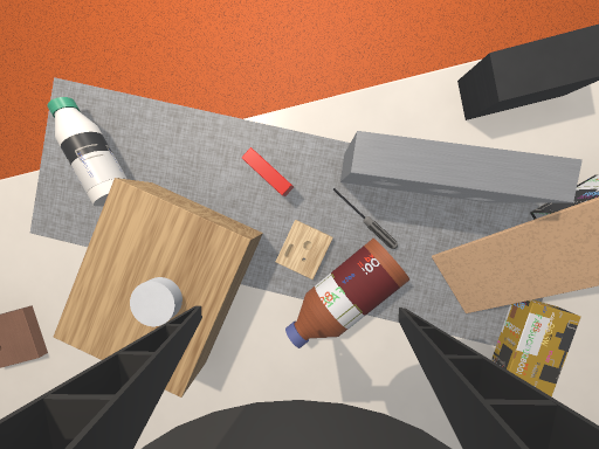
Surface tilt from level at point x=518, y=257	33°
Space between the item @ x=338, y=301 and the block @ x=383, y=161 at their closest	2.5 in
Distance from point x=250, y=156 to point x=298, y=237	4.6 in
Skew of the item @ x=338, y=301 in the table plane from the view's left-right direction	41°
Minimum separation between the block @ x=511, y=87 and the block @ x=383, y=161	2.4 in
